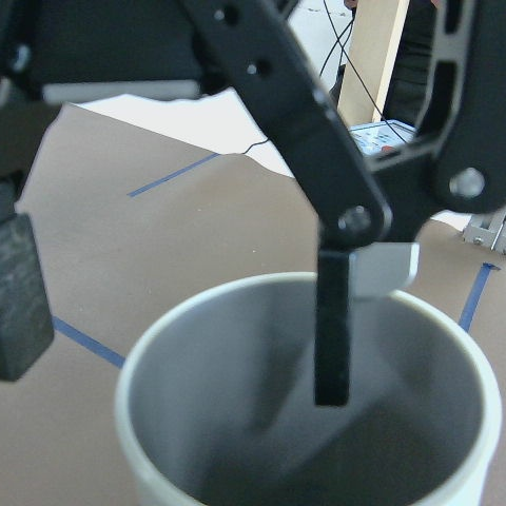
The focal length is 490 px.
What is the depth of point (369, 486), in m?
0.155
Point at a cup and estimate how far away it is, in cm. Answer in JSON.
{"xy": [221, 426], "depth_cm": 14.6}
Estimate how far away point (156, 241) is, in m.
0.516
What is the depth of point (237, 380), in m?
0.145
